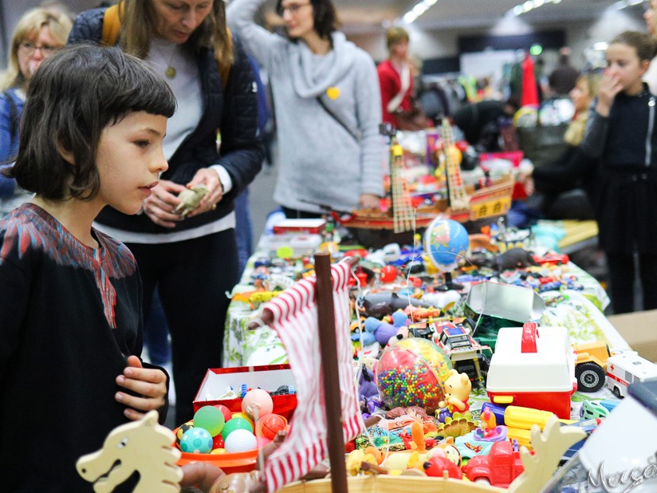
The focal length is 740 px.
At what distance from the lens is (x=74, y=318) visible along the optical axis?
44.3 inches

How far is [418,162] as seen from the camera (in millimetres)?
5304

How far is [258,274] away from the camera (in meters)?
2.56

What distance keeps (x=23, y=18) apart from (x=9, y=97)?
13.9 inches

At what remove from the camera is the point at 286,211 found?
341 centimetres

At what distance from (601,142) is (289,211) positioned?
4.84 feet

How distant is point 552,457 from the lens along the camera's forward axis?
40.7 inches

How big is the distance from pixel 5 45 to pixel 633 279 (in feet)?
28.4

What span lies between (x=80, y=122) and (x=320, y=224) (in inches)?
71.9

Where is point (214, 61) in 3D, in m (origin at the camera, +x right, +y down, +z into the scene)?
(-0.32, -0.52, 2.07)

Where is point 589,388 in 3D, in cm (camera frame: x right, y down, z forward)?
(56, 30, 156)

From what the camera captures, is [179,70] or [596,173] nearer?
[179,70]

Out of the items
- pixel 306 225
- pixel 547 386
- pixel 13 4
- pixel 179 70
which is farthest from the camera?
pixel 13 4

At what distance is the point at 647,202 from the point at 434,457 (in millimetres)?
2506

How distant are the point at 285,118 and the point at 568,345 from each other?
202 centimetres

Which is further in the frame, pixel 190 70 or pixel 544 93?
pixel 544 93

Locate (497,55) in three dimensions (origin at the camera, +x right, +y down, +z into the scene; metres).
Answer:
(5.10, -5.78, 21.92)

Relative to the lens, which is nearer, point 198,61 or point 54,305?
point 54,305

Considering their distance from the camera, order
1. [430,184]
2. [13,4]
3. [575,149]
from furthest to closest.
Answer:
[13,4], [575,149], [430,184]

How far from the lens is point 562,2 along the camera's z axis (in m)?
18.0

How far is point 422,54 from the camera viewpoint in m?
22.7

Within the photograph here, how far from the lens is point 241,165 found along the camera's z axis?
7.16ft

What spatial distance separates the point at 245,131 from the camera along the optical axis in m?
2.25
